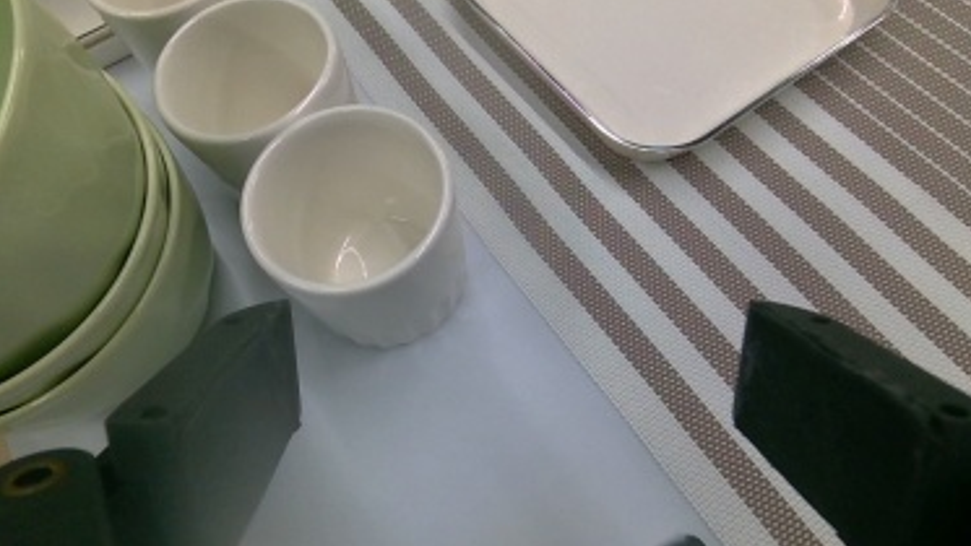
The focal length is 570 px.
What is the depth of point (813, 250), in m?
0.215
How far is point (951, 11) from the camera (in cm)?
24.8
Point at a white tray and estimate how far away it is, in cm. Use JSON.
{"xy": [662, 55], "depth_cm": 25.2}
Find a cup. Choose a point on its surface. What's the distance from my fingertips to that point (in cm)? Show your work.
Where the fingertips would meet: pixel (509, 327), depth ≈ 11.2 cm
Cup: pixel (248, 68), depth ≈ 21.8 cm
Forward = object depth - fingertip depth = 21.8 - 11.2 = 10.6 cm
Right of the fingertips ≈ -9.2 cm
Down from the fingertips ≈ -9.4 cm
Distance = √(forward² + right² + down²) = √(10.6² + (-9.2)² + (-9.4)²) = 16.9 cm
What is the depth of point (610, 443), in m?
0.198
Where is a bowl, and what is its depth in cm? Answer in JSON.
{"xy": [27, 144], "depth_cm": 11.8}
